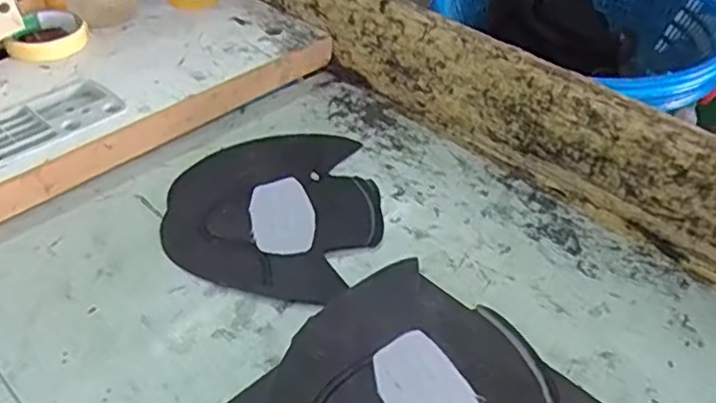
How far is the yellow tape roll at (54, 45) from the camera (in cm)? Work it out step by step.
Edge pixels: (5, 40), (88, 40)
True size ≈ 9.2 cm
Size in the image = 88 - 5 = 83 px
Focal length ≈ 660 px
Distance = focal length · true size / size in the image = 660 · 9.2 / 83 = 73.2 cm
